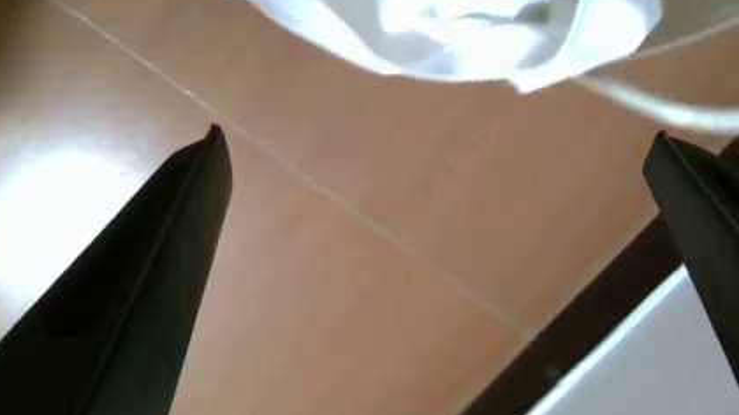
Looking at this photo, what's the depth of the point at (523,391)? 847 millimeters
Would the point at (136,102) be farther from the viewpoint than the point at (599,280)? No
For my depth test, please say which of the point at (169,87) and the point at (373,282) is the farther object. The point at (373,282)
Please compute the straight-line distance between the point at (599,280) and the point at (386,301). 317 millimeters
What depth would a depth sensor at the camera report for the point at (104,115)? 647 millimeters
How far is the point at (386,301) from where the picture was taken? 797 millimeters
